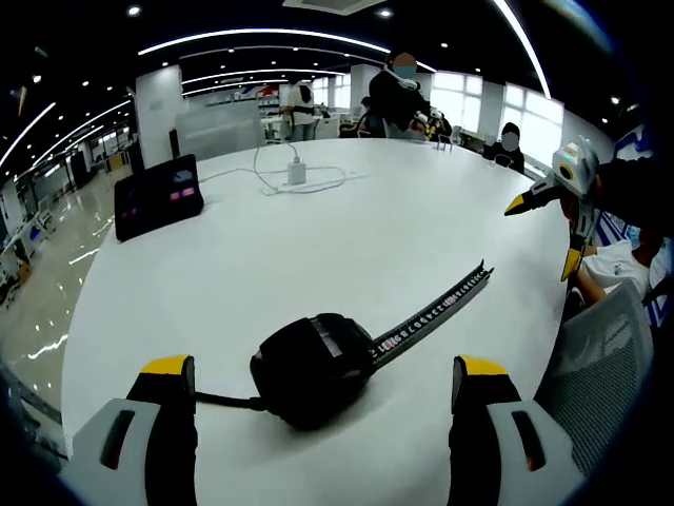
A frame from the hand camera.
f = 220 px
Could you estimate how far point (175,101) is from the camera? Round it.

302 centimeters

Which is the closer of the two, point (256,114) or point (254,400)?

Point (254,400)

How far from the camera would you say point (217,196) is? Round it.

50 centimeters

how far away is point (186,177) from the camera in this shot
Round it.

40 centimeters

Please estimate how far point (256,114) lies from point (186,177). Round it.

84 centimeters

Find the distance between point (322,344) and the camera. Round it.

12 centimeters

